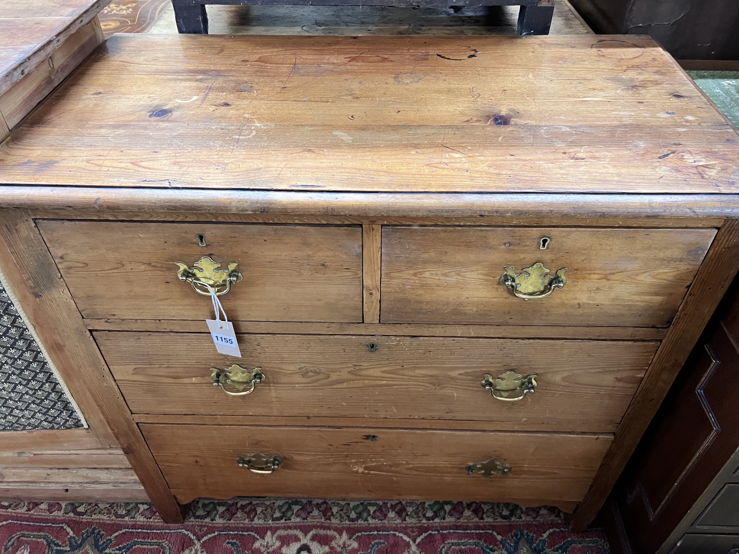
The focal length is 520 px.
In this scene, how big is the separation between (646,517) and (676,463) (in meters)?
0.18

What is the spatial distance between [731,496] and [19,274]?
1.19 m

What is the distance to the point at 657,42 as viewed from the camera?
1.00 metres

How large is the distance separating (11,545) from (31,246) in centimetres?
87

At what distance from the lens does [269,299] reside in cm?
78

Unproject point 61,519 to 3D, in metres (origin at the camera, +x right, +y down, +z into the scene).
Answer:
(-0.74, 0.58, 1.25)

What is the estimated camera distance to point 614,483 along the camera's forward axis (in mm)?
1061

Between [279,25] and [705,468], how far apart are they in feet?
3.77

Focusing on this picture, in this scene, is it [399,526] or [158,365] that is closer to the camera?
[158,365]

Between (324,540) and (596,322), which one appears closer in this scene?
(596,322)

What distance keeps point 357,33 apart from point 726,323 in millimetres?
857

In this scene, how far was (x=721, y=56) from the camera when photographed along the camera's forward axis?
1.07m

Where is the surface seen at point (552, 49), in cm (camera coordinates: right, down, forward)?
(34, -42, 96)

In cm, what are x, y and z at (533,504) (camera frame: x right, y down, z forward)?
(36, 50, 113)

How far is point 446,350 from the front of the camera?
84cm

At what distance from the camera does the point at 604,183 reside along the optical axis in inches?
26.0

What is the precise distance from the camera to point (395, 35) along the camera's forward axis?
1027 millimetres

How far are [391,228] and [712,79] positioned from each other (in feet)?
2.56

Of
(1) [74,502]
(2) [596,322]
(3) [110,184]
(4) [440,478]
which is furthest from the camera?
(1) [74,502]

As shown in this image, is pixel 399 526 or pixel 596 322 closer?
pixel 596 322

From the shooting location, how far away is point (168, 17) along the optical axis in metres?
1.13

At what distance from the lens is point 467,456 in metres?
1.02

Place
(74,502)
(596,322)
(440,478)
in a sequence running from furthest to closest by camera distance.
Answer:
(74,502) > (440,478) > (596,322)
